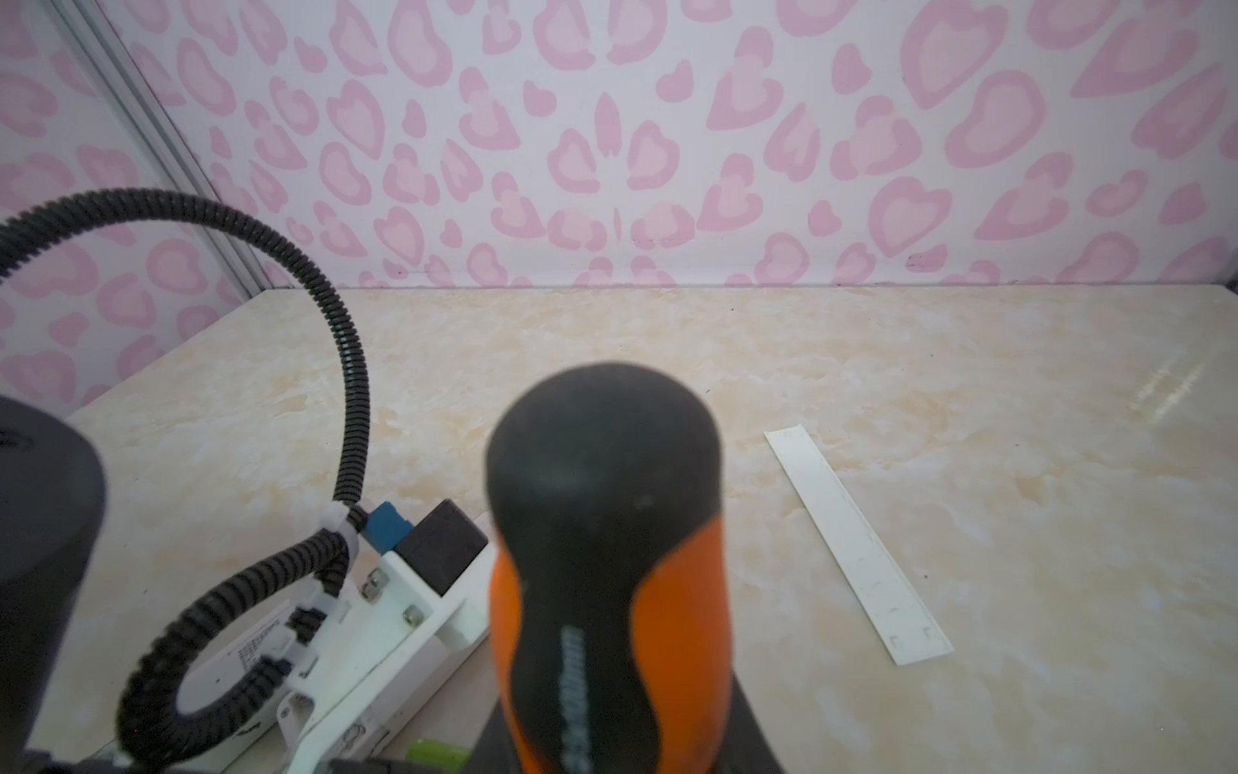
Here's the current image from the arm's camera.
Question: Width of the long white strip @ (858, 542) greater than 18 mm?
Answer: Yes.

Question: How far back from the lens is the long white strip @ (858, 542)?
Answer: Roughly 25.4 cm.

